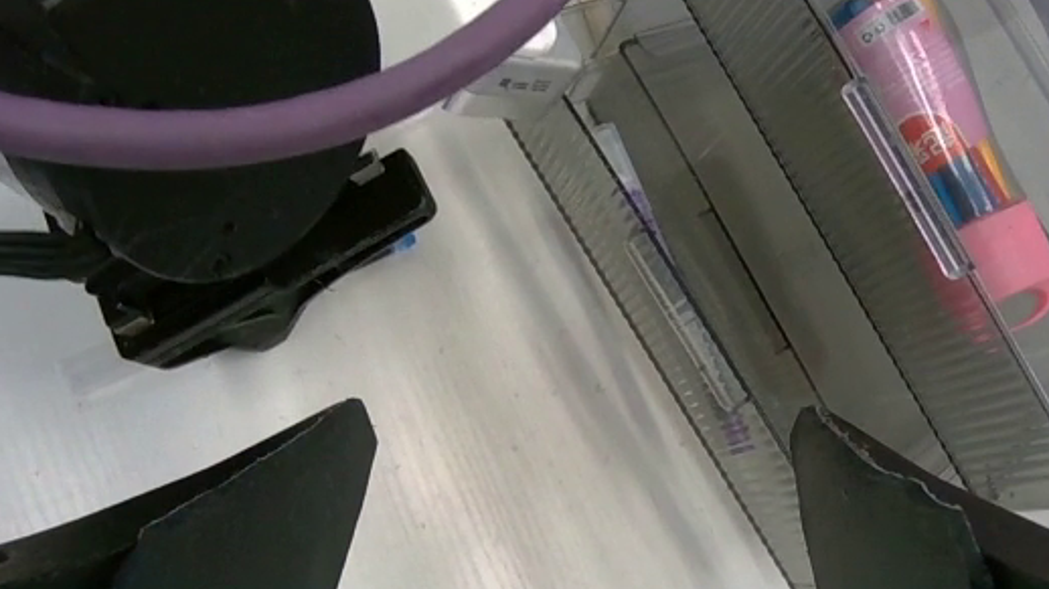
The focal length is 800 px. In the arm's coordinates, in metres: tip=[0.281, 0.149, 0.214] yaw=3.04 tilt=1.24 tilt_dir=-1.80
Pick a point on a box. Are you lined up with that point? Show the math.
Box: pixel (877, 286)
Spot straight below the gripper: (422, 521)
Error right in the image ≈ 0.141 m
Error up in the image ≈ 0.082 m
Image right, in the arm's axes = (cos(yaw), sin(yaw)) = (cos(3.04), sin(3.04)) = (-0.995, 0.101)
Image up, in the arm's axes = (-sin(yaw), cos(yaw)) = (-0.101, -0.995)
Move = error right * image right + error up * image up = 0.141 * (-0.995, 0.101) + 0.082 * (-0.101, -0.995) = (-0.149, -0.067) m
New position = tip + move = (0.281, 0.149) + (-0.149, -0.067) = (0.132, 0.082) m
Length of the move = sqrt((-0.149)^2 + (-0.067)^2) = 0.163 m
Lined up (within 0.02 m)? 0.163 >= 0.02, so no
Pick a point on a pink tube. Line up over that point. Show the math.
Pink tube: pixel (942, 146)
Spot straight below the gripper: (422, 521)
Error right in the image ≈ 0.144 m
Error up in the image ≈ 0.121 m
Image right, in the arm's axes = (cos(yaw), sin(yaw)) = (cos(3.04), sin(3.04)) = (-0.995, 0.101)
Image up, in the arm's axes = (-sin(yaw), cos(yaw)) = (-0.101, -0.995)
Move = error right * image right + error up * image up = 0.144 * (-0.995, 0.101) + 0.121 * (-0.101, -0.995) = (-0.156, -0.106) m
New position = tip + move = (0.281, 0.149) + (-0.156, -0.106) = (0.125, 0.043) m
Length of the move = sqrt((-0.156)^2 + (-0.106)^2) = 0.189 m
Lined up to begin with (within 0.02 m)? 0.189 >= 0.02, so no
